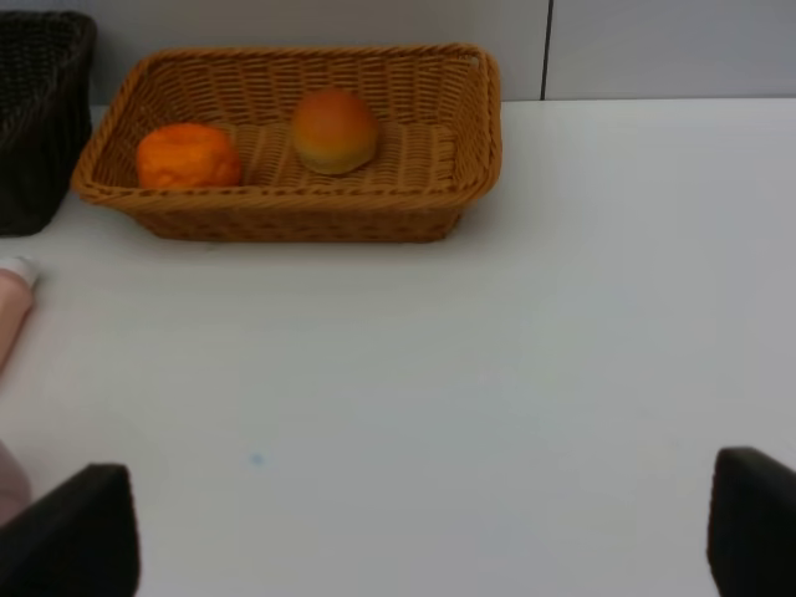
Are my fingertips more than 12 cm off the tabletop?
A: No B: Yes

B

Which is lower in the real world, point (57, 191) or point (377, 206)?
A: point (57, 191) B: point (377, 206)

A

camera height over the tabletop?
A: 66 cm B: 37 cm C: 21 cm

B

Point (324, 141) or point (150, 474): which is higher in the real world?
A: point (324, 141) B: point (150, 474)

A

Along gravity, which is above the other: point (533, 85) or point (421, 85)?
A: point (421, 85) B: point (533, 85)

A

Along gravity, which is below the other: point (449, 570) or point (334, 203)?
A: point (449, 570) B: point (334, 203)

A

